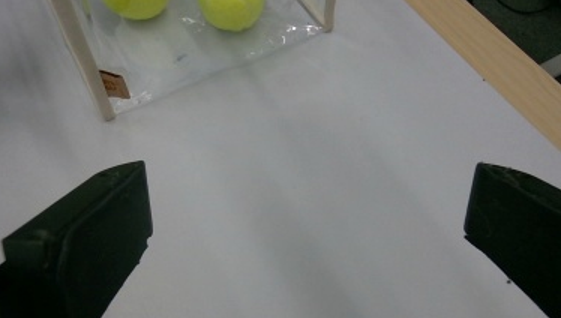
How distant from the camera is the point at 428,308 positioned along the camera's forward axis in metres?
0.24

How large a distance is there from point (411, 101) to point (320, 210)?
5.82 inches

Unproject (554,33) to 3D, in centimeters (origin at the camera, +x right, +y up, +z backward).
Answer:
(107.9, 49.4, -126.7)

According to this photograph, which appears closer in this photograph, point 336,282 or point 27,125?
point 336,282

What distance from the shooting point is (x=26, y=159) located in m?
0.28

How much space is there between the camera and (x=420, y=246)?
26.3cm

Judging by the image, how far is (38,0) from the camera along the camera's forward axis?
0.35 m

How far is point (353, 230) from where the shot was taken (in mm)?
266

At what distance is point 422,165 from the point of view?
0.959 ft

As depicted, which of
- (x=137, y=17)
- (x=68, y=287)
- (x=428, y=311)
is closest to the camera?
(x=68, y=287)

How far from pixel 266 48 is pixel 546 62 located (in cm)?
130.1

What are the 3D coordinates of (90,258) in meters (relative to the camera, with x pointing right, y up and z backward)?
(-0.037, -0.019, -0.063)

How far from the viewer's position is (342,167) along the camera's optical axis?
11.34 inches

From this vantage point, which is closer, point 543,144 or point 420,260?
point 420,260

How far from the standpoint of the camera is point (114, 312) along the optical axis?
0.23 m

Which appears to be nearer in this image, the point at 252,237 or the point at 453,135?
the point at 252,237

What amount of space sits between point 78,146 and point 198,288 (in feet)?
0.54

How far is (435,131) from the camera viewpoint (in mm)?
308

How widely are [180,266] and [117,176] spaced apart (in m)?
0.19

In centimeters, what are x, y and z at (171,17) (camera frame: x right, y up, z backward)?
(-11.9, 15.5, -35.2)

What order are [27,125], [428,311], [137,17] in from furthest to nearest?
1. [137,17]
2. [27,125]
3. [428,311]

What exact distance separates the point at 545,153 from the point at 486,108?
0.07 m

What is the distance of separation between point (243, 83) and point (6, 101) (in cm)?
21.9
